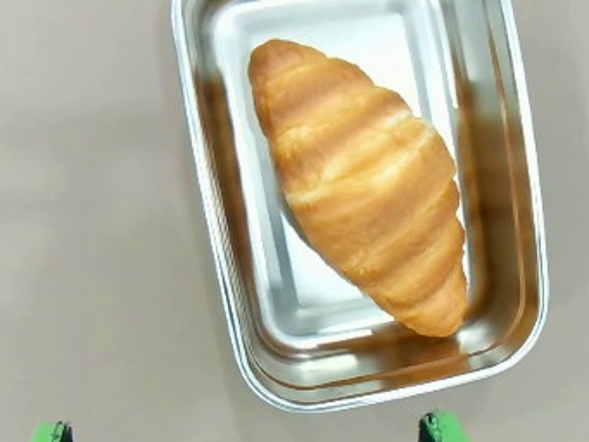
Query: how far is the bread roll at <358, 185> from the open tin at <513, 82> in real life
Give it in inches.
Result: The segment joining the open tin at <513, 82> and the bread roll at <358, 185> has a length of 3.2 inches.
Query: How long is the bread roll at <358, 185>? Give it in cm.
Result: Along its longest axis, the bread roll at <358, 185> measures 13.4 centimetres.
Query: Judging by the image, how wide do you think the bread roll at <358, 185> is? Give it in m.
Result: The real width of the bread roll at <358, 185> is roughly 0.071 metres.
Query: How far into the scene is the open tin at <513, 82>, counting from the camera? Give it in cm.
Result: The distance between the lens and the open tin at <513, 82> is 24.5 centimetres.
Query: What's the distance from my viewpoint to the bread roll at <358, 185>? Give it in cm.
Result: From the viewpoint of this photo, the bread roll at <358, 185> is 25.0 centimetres away.
